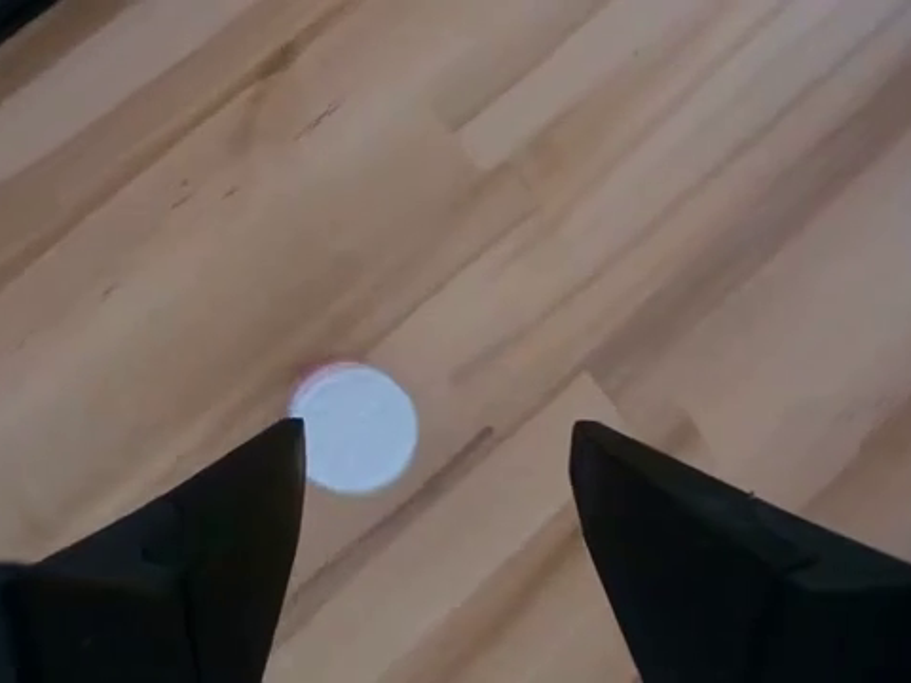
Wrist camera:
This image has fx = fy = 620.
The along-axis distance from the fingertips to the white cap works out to 69 millimetres.
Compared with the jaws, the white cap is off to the left.
